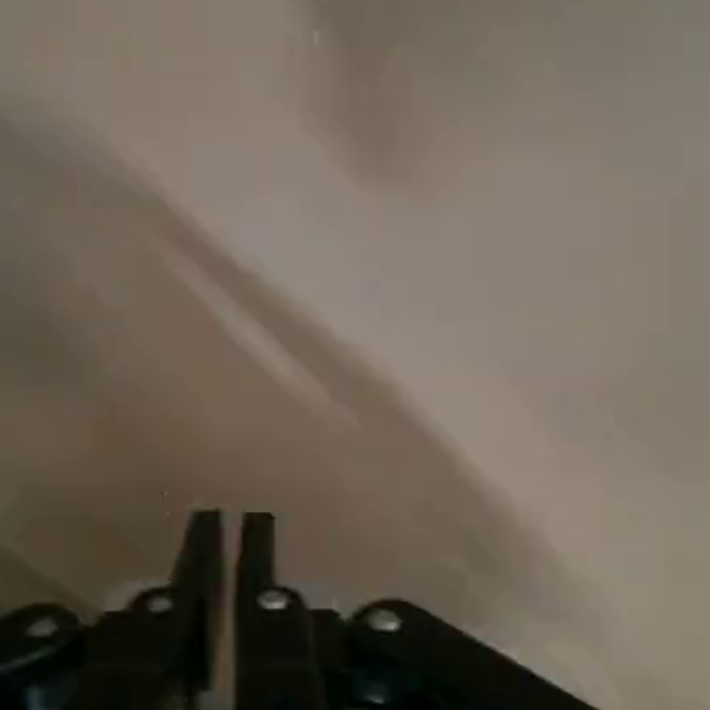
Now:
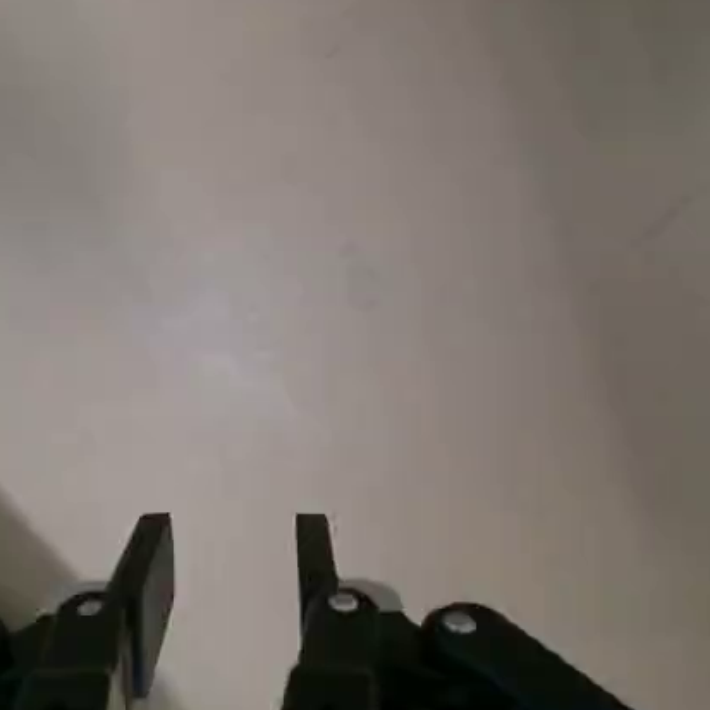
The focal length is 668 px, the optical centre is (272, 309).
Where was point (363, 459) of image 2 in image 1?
[604, 169]
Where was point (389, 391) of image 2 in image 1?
[637, 5]
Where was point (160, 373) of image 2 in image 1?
[219, 148]
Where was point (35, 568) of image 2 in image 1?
[118, 555]
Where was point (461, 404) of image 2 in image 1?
out of view
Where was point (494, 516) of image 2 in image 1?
out of view
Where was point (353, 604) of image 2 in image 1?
on the gripper
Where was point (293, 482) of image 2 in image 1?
[485, 261]
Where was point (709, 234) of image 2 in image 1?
out of view
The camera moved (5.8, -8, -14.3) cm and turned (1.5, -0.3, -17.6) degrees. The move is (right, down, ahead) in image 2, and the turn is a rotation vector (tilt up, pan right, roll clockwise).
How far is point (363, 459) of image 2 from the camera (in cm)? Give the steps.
In image 1: (604, 169)
Lens distortion: small
Without the rotation = (604, 169) rotated by (-1.5, 0.3, 17.6) degrees = (631, 294)
Parallax in x = 631 - 363 = 268 px
Pixels from centre = 631 - 272 = 359 px
Depth = (focal length * move right - pixels from centre * move ahead) / parallax = (668 * 5.8 - 359 * (-14.3)) / 268 = (3874.4 - (-5133.7)) / 268 = 9008.1 / 268 = 33.6 cm
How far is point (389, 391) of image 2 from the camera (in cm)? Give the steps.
In image 1: (637, 5)
Lens distortion: small
Without the rotation = (637, 5) rotated by (-1.5, 0.3, 17.6) degrees = (710, 148)
Parallax in x = 710 - 389 = 321 px
Pixels from centre = 710 - 272 = 438 px
Depth = (focal length * move right - pixels from centre * move ahead) / parallax = (668 * 5.8 - 438 * (-14.3)) / 321 = (3874.4 - (-6263.4)) / 321 = 10137.8 / 321 = 31.6 cm
